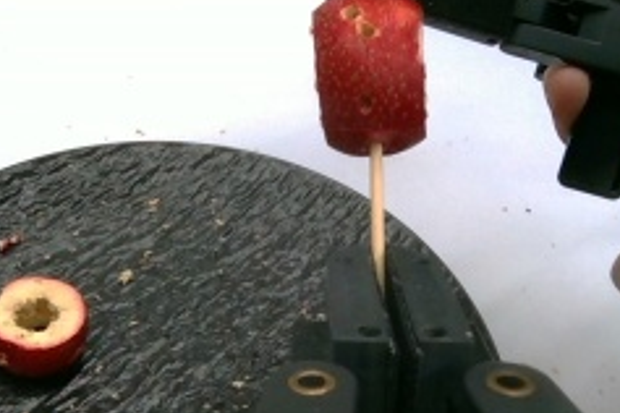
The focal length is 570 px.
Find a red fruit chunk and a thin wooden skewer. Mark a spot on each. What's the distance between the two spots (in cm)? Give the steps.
Red fruit chunk: at (367, 22), depth ≈ 9.3 cm
Thin wooden skewer: at (378, 165), depth ≈ 10.3 cm
Difference in the image plane ≈ 2.2 cm
Depth difference = 10.3 - 9.3 = 1.0 cm
Straight-line distance = √(difference in the image plane² + depth difference²) = √(2.2² + 1.0²) = 2.4 cm
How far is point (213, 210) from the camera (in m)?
0.23
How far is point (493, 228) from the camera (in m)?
0.29
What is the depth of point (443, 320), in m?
0.08
